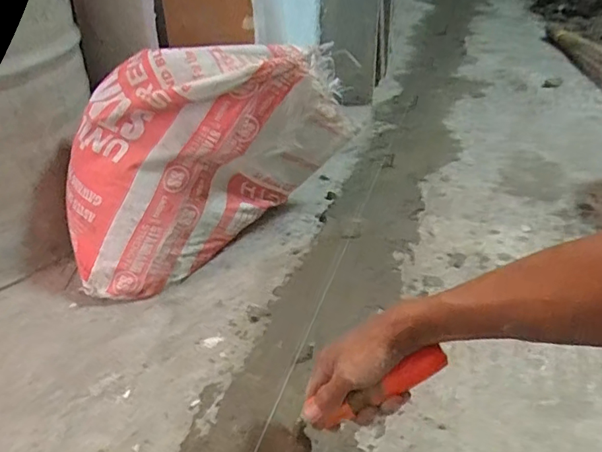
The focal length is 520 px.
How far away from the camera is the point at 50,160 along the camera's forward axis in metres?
0.786

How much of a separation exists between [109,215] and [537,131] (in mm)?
972

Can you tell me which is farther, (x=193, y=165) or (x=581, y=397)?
(x=193, y=165)

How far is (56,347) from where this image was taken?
2.285 ft

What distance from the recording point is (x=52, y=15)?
73.5cm

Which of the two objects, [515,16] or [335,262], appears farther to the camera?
[515,16]

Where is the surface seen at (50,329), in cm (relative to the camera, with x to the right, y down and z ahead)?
(-35.0, 14.4, 72.2)

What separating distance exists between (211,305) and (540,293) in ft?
1.651

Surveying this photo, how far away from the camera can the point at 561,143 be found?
1.160 m

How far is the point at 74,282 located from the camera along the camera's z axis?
2.642ft

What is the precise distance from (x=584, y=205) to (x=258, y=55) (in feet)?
2.159

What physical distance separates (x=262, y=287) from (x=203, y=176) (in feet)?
0.622

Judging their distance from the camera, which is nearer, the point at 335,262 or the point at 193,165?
the point at 193,165

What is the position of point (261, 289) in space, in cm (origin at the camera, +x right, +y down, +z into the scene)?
(-6.1, 9.6, 78.5)

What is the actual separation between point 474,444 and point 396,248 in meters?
0.358

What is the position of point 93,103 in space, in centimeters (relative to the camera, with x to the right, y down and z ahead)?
(-28.6, -16.9, 71.3)

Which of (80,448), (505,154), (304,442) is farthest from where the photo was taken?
(505,154)

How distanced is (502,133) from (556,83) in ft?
1.423

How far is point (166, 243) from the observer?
2.448ft

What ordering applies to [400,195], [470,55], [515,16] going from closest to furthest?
[400,195], [470,55], [515,16]

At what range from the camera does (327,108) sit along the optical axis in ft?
2.540

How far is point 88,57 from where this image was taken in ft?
3.233

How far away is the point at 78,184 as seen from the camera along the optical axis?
2.410 ft
